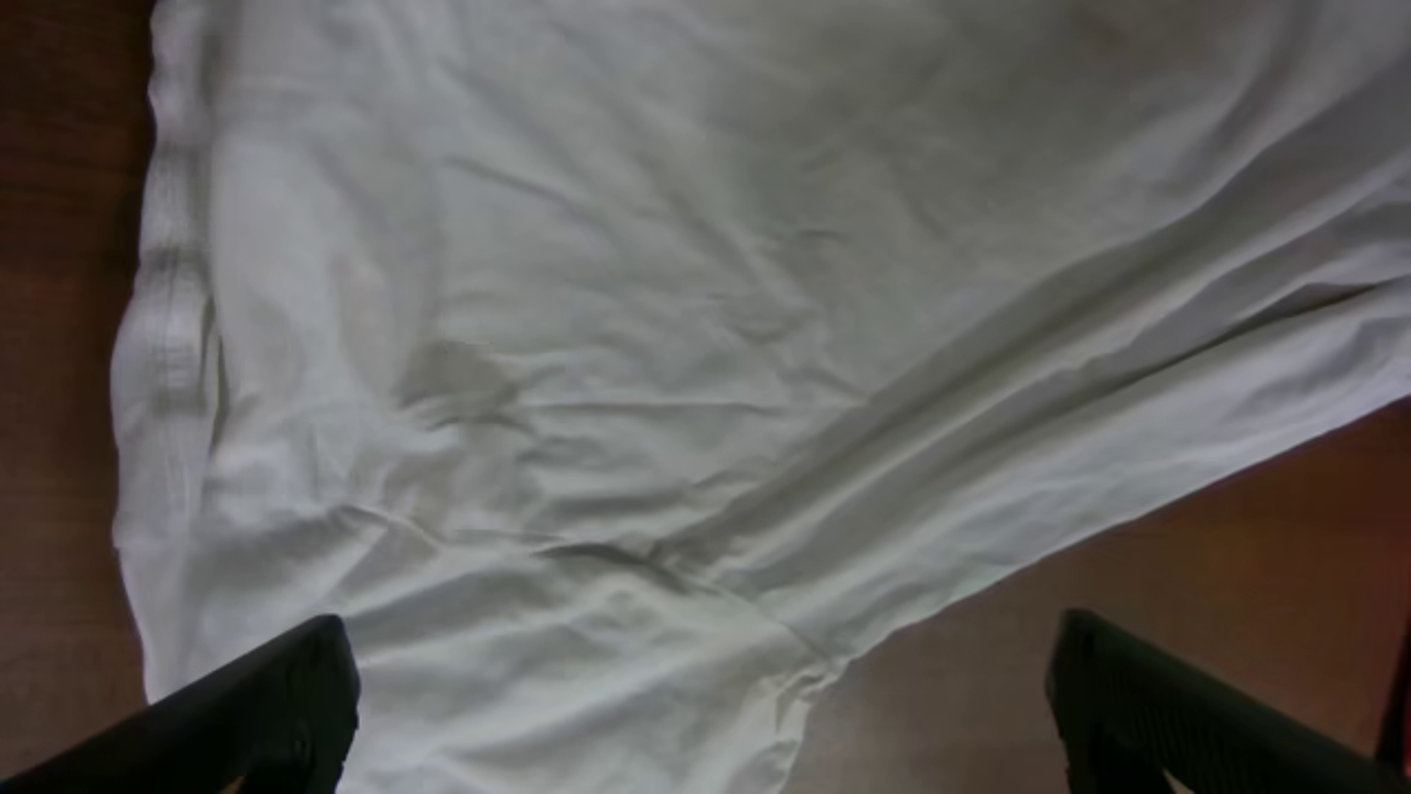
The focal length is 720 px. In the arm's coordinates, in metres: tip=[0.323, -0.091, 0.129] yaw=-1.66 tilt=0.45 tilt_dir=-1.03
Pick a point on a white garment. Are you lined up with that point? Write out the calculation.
White garment: at (693, 316)
Spot straight below the gripper: (531, 421)
Gap right in the image ≈ 0.054 m
Gap up in the image ≈ 0.031 m
Image right, in the arm's axes = (cos(yaw), sin(yaw)) = (cos(-1.66), sin(-1.66)) = (-0.089, -0.996)
Image up, in the arm's axes = (-sin(yaw), cos(yaw)) = (0.996, -0.089)
Move = gap right · image right + gap up · image up = 0.054 · (-0.089, -0.996) + 0.031 · (0.996, -0.089) = (0.026, -0.057) m
New position = tip + move = (0.323, -0.091) + (0.026, -0.057) = (0.349, -0.148) m
Length of the move = √(0.026² + (-0.057)²) = 0.063 m
Lined up (within 0.02 m)? 0.063 ≥ 0.02, so no
